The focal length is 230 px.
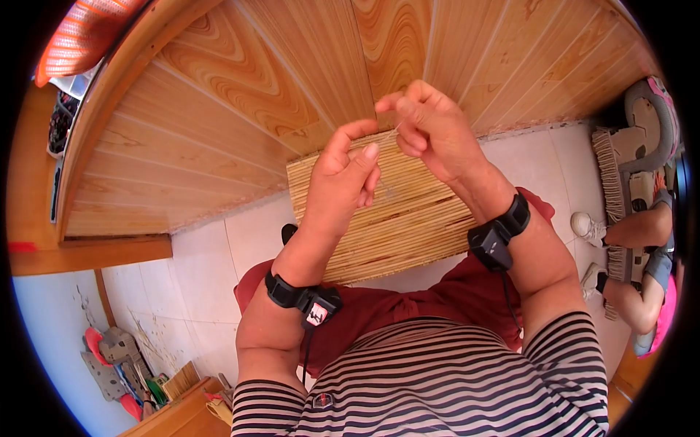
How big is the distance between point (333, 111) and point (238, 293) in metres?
0.374

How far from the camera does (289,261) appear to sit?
0.796ft

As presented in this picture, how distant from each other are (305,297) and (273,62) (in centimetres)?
28.6

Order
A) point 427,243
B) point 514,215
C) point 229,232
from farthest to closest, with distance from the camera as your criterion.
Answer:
1. point 229,232
2. point 427,243
3. point 514,215

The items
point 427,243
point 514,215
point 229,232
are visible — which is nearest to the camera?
point 514,215

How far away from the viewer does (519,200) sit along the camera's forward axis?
0.200 metres

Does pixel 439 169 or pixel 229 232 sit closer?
pixel 439 169

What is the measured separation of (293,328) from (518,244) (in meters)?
0.312

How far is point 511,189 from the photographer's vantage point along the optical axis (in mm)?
202

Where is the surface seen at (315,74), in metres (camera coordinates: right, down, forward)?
(-0.045, -0.177, 0.254)

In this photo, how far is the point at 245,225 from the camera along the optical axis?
2.870 ft

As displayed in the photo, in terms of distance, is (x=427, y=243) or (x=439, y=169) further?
(x=427, y=243)

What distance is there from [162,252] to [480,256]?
1483 mm

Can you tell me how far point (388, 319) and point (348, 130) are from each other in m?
0.345

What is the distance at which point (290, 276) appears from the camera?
244 mm

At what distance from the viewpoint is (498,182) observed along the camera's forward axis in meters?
0.200

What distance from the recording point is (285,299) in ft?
0.821

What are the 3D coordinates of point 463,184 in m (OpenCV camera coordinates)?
(0.123, -0.026, 0.218)

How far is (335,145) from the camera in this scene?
22.4cm

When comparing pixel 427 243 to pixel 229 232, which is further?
pixel 229 232

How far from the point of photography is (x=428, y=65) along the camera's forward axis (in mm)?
275

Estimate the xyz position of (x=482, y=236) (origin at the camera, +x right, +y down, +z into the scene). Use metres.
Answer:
(0.137, 0.028, 0.200)

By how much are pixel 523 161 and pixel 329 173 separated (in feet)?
2.754
